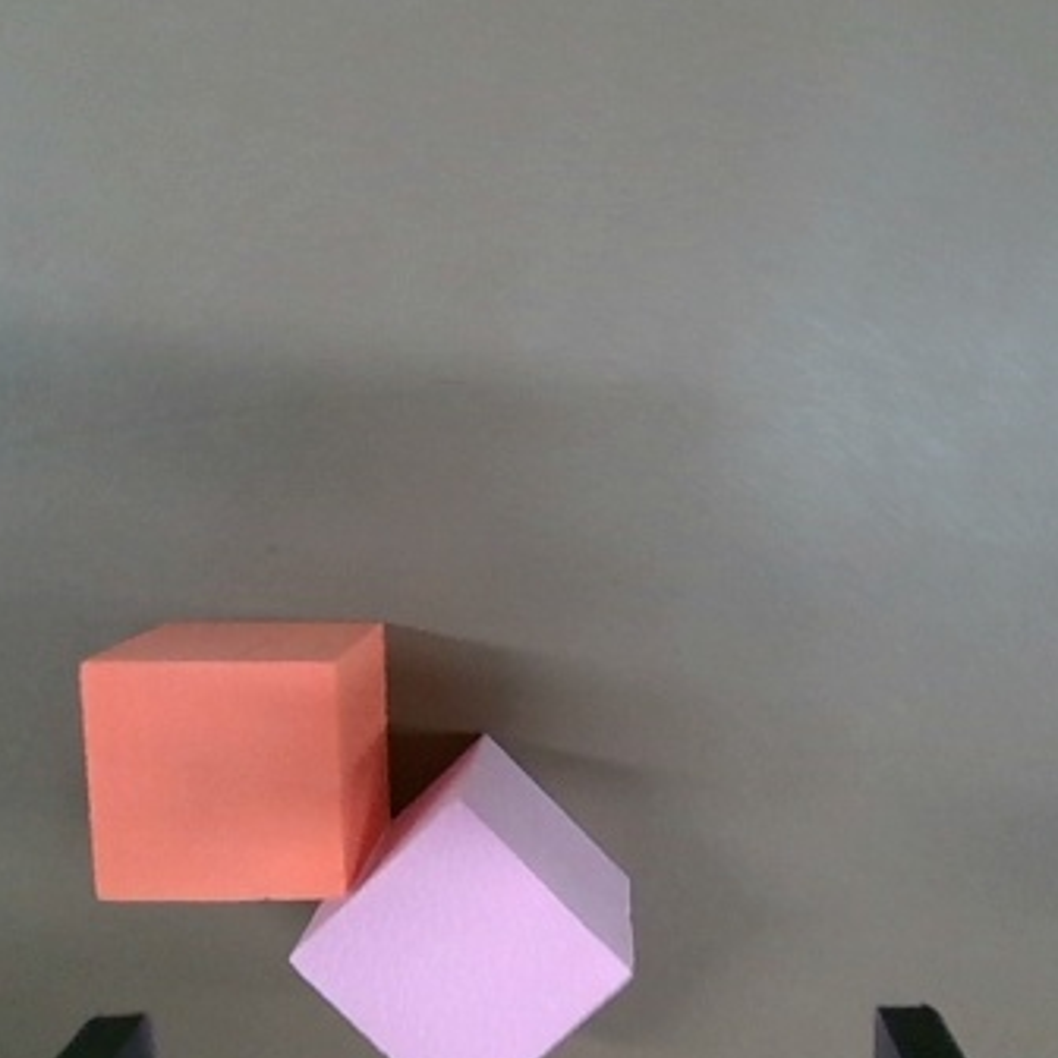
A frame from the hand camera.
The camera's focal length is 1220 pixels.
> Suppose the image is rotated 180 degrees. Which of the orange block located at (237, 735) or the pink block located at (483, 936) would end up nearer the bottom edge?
The orange block
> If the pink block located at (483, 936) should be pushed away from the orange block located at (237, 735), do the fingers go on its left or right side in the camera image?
Left
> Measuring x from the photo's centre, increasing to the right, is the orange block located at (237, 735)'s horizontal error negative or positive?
Negative
